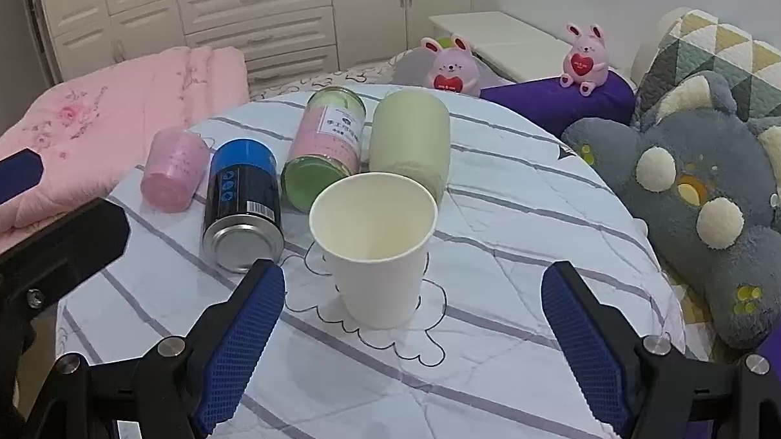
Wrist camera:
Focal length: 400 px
Input: To decrease the gap between the grey plush and the pink canister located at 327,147 by moving only the grey plush, do I sweep it left or right in the image?
Options: right | left
Output: left
Input: If you guide a person sharing the camera's view toward the grey plush by clock directions, with 12 straight ahead, is it closer to 9 o'clock or 3 o'clock?
Options: 3 o'clock | 9 o'clock
Output: 3 o'clock
Input: Someone ordered these by distance from the lens, farthest first: the grey plush, then the pale green cylinder located at 409,144. Is that correct or wrong?
Options: wrong | correct
Output: correct
Input: Suppose someone stood far beyond both objects, looking straight back toward the camera. Which would be farther from them, the pale green cylinder located at 409,144 or the grey plush?
Options: the grey plush | the pale green cylinder
Output: the pale green cylinder
